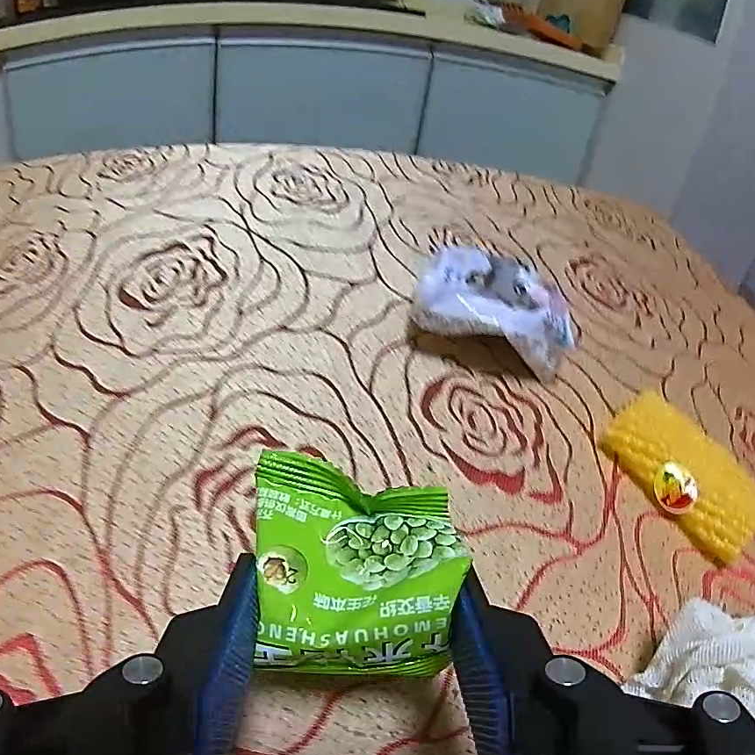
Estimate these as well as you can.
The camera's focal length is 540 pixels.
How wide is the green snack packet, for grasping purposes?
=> 0.044m
